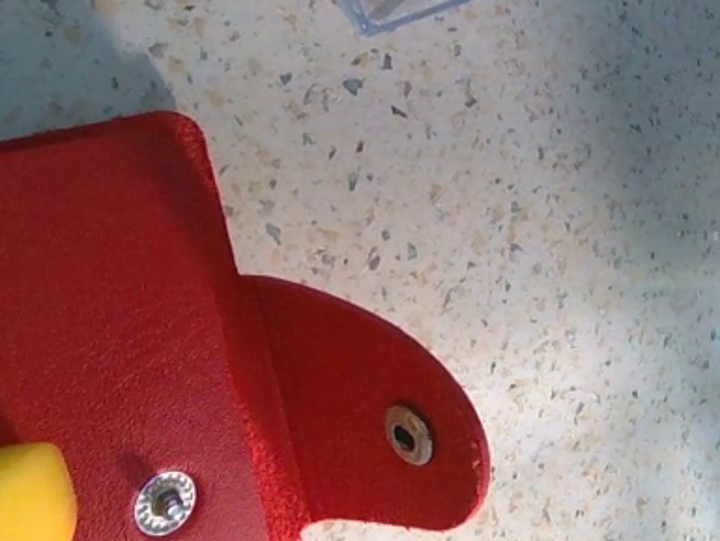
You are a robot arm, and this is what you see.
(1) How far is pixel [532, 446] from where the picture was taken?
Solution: about 18.1 centimeters
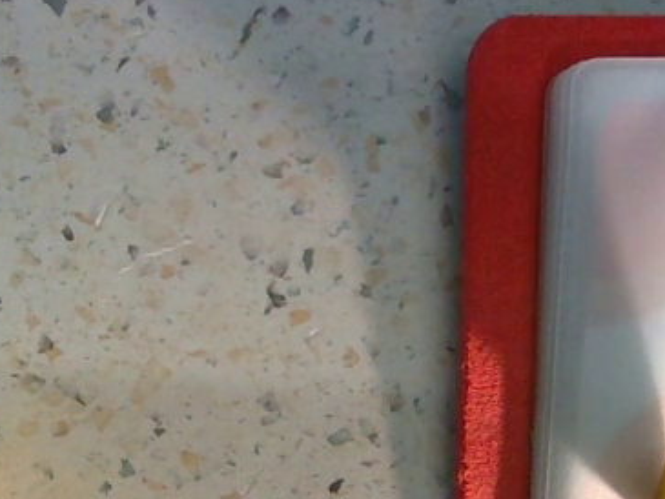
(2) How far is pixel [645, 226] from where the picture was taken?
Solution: about 8.9 centimeters
